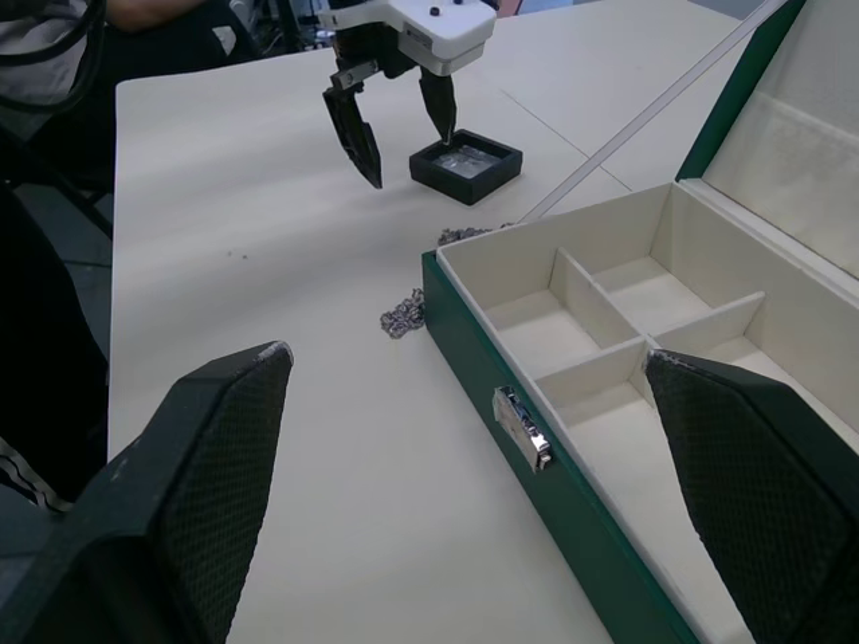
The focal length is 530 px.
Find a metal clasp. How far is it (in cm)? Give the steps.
Pixel: (512, 415)
Edges: (495, 391), (545, 465)
Span in the image = sqrt((545 - 495)**2 + (465 - 391)**2) = 89 px
Real span ~ 3.6 cm
Depth = focal length * real span / span in the image = 530 * 3.6 / 89 = 21.4 cm
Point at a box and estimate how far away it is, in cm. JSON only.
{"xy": [726, 264], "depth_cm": 28.9}
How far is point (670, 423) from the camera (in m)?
0.094
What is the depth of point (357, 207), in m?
0.415
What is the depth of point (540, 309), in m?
0.315
